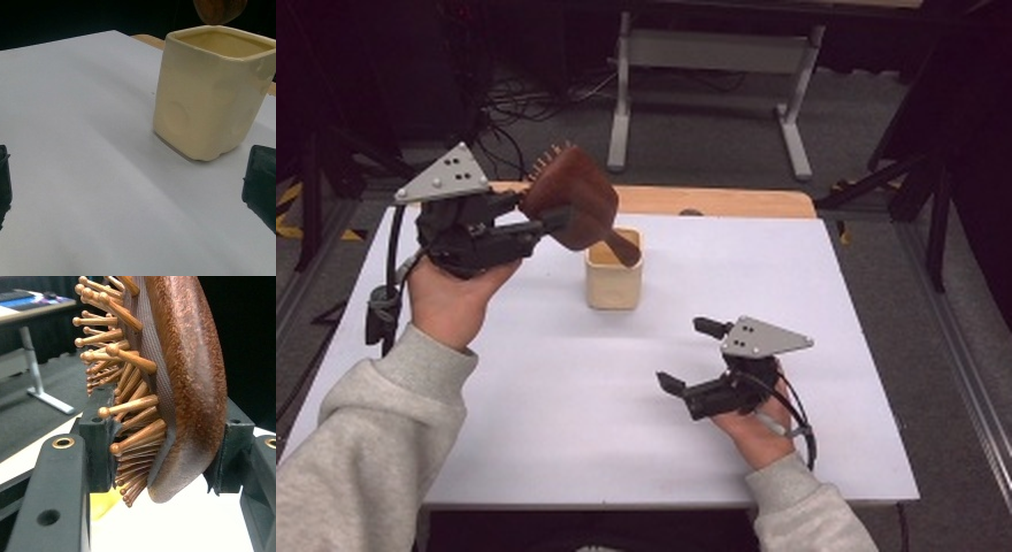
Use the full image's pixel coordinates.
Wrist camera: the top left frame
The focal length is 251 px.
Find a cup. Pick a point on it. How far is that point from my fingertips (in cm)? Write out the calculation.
Where the fingertips would meet: pixel (125, 152), depth ≈ 11.2 cm
Cup: pixel (209, 98), depth ≈ 20.3 cm
Forward = object depth - fingertip depth = 20.3 - 11.2 = 9.1 cm
Right of the fingertips ≈ 7.6 cm
Down from the fingertips ≈ -3.9 cm
Straight-line distance = √(forward² + right² + down²) = √(9.1² + 7.6² + (-3.9)²) = 12.5 cm
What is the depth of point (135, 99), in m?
0.35
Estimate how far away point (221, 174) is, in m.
0.24
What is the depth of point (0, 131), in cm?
29.0
